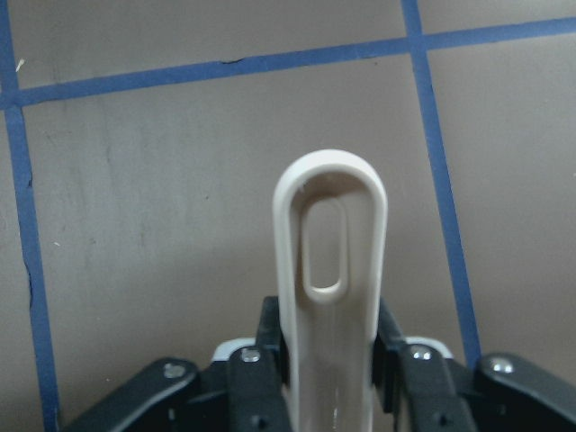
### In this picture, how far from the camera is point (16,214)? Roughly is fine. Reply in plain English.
Its depth is about 237 mm.

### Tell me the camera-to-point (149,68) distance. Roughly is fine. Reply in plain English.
Somewhere near 246 mm.

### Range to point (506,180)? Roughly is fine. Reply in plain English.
About 249 mm.

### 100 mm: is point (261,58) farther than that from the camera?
Yes.

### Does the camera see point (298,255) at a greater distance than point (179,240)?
No.

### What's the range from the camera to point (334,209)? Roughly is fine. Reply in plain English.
About 244 mm from the camera.

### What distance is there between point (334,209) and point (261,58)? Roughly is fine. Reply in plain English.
I'd say 99 mm.

